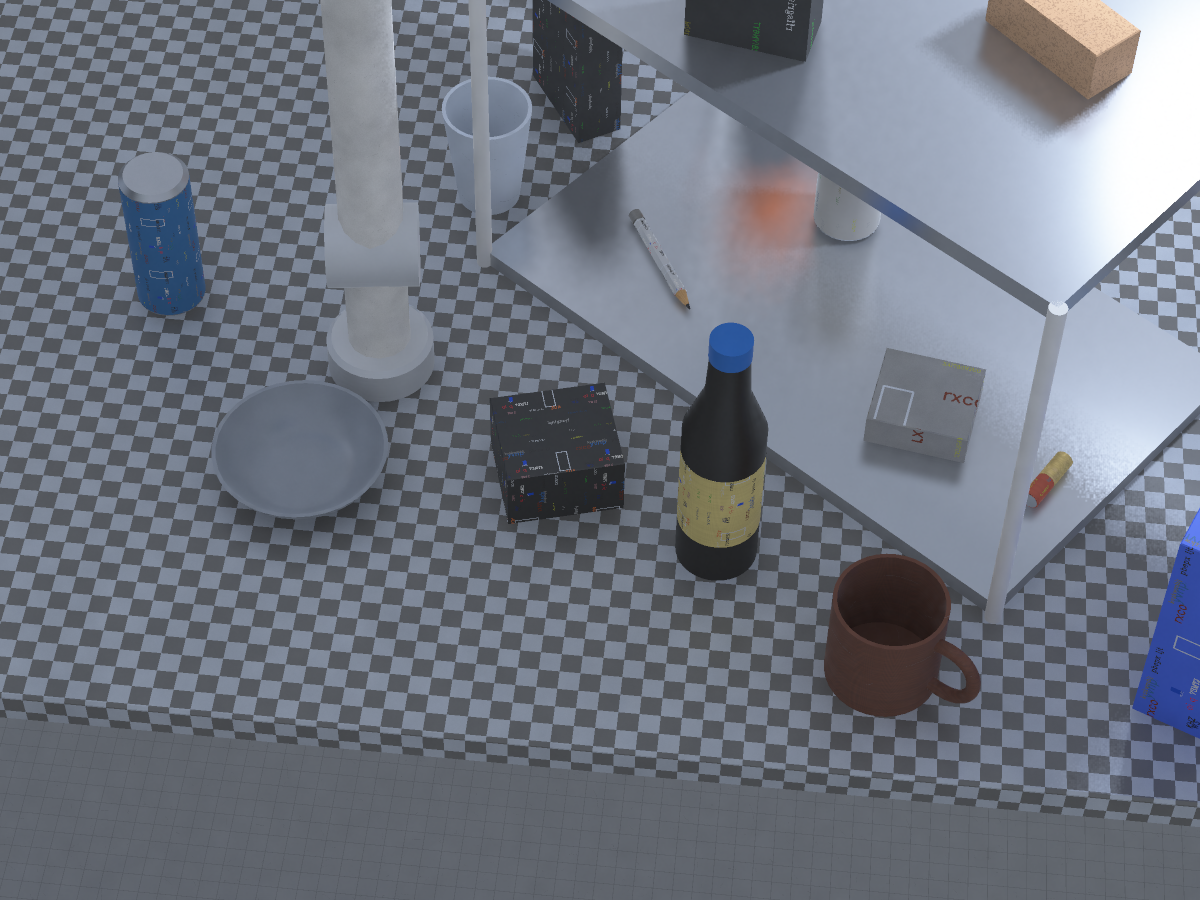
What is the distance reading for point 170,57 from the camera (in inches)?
92.17

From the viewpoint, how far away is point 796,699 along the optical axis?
1.94 meters

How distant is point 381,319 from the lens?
6.739 feet

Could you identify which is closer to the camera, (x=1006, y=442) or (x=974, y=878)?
(x=1006, y=442)

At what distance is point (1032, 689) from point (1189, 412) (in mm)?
281

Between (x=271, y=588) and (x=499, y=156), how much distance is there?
405mm

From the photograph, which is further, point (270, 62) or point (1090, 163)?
point (270, 62)

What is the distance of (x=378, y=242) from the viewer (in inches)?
78.44

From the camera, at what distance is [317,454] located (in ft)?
6.79

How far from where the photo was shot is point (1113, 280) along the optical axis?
7.199 ft

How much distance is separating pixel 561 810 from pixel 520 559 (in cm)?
86.6

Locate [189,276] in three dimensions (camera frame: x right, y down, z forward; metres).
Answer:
(-0.316, -0.134, 2.130)

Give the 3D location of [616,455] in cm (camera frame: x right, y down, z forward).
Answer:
(1.2, 0.4, 200.8)

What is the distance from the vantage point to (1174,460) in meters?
2.08

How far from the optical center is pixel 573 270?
85.60 inches

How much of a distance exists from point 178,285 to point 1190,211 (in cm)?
81.3

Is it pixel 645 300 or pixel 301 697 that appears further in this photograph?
pixel 645 300

